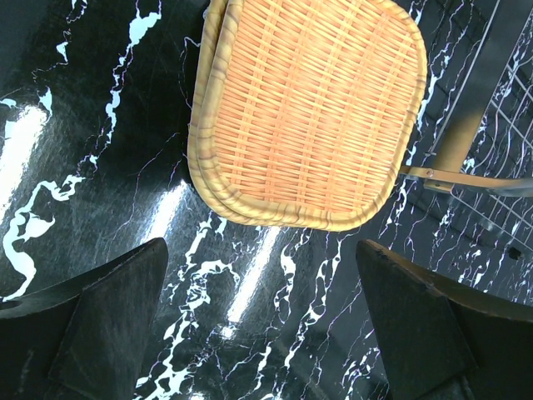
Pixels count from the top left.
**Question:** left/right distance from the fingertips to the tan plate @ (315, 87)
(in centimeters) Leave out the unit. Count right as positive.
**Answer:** 4.1

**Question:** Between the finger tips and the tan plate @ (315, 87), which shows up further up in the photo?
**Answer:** the tan plate @ (315, 87)

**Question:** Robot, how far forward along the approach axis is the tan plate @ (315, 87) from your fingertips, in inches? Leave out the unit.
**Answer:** 6.6

